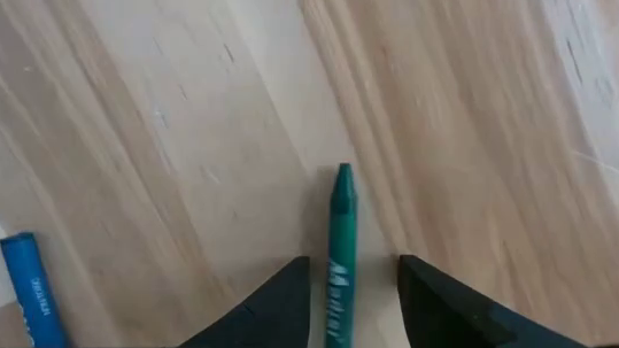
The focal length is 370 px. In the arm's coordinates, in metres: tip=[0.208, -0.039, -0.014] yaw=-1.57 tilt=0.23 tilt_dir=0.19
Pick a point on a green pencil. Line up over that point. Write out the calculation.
Green pencil: pixel (343, 201)
Going straight down, the gripper lands at: (360, 270)
Offset right in the image ≈ -0.005 m
Offset up in the image ≈ 0.021 m
Image right, in the arm's axes = (cos(yaw), sin(yaw)) = (cos(-1.57), sin(-1.57)) = (0.001, -1.000)
Image up, in the arm's axes = (-sin(yaw), cos(yaw)) = (1.000, 0.001)
Move = offset right × image right + offset up × image up = -0.005 × (0.001, -1.000) + 0.021 × (1.000, 0.001) = (0.021, 0.005) m
Target = tip + move = (0.208, -0.039) + (0.021, 0.005) = (0.229, -0.034) m
Distance to move = √(0.021² + 0.005²) = 0.022 m
Lined up already (within 0.02 m)? 0.022 ≥ 0.02, so no
